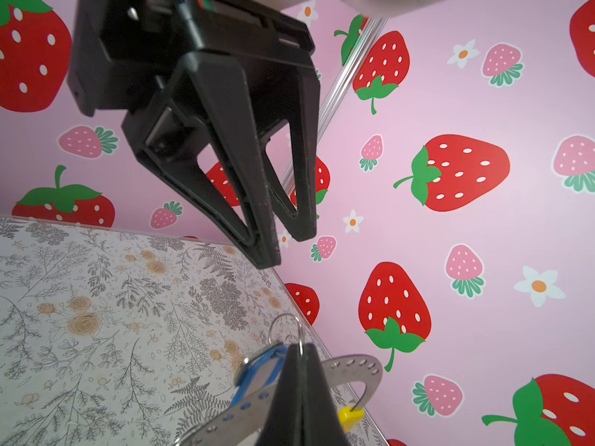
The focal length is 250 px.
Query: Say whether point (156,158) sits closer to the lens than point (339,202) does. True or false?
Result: true
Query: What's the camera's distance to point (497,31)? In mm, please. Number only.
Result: 529
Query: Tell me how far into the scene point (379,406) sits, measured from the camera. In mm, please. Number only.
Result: 566
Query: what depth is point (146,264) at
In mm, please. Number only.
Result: 565
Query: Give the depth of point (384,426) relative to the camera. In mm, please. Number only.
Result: 551
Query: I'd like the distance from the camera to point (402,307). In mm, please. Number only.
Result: 572
